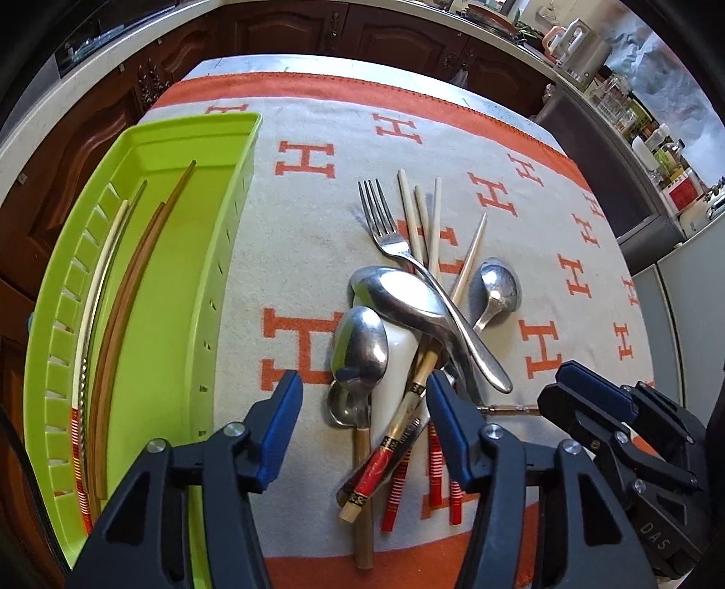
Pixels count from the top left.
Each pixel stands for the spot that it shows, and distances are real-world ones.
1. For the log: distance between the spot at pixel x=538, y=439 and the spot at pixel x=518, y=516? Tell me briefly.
Estimated: 155 millimeters.
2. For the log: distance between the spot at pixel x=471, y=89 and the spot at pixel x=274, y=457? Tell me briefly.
Estimated: 1047 millimeters.
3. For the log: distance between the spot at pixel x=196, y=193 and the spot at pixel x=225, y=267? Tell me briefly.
Estimated: 76 millimeters.
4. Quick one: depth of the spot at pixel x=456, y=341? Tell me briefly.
Approximately 140 millimeters.
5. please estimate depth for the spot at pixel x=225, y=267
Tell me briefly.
It's about 141 millimeters away.
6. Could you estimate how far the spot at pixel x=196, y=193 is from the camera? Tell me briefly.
Looks like 162 millimeters.
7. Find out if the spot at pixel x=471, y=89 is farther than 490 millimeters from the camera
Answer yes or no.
yes
